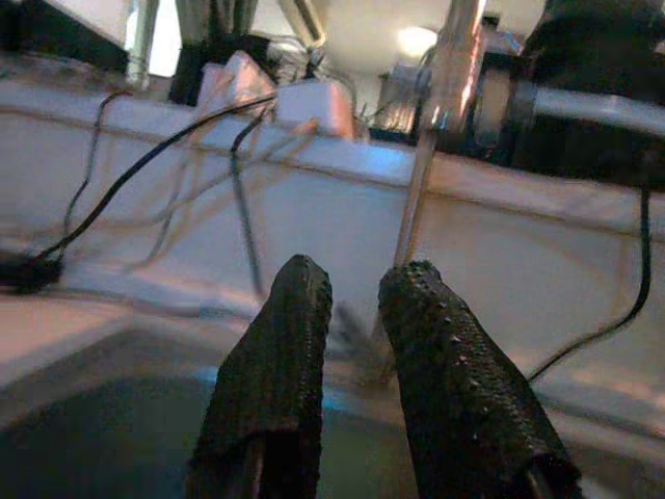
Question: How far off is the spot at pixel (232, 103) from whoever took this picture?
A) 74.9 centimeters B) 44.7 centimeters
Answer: B

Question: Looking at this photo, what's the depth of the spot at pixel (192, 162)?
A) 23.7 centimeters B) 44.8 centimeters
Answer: B

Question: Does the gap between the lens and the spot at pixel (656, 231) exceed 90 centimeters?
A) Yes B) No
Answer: B

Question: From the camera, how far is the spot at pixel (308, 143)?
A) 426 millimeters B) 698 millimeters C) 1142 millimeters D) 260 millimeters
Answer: A

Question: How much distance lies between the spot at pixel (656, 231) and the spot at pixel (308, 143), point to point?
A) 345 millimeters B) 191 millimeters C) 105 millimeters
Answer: A

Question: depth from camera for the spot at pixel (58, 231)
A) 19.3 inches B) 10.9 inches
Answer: A

